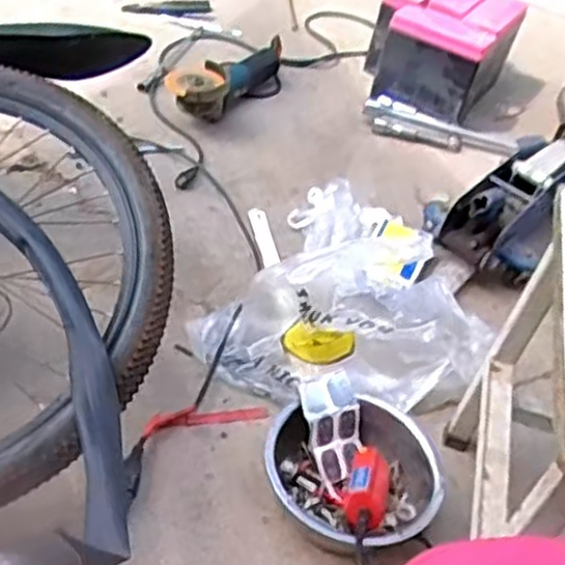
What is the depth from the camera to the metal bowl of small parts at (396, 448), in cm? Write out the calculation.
Opposite edges: (266, 476), (445, 477)
Actual size parallel to the image plane ~ 19.2 cm
Size in the image = sqrt((445 - 266)**2 + (477 - 476)**2) = 179 px
Focal length ~ 800 px
Distance = focal length * actual size / size in the image = 800 * 19.2 / 179 = 85.8 cm
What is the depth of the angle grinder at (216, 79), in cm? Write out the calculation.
Opposite edges: (165, 86), (281, 46)
Actual size parallel to the image plane ~ 22.3 cm
Size in the image = sqrt((281 - 165)**2 + (86 - 46)**2) = 123 px
Distance = focal length * actual size / size in the image = 800 * 22.3 / 123 = 145.0 cm
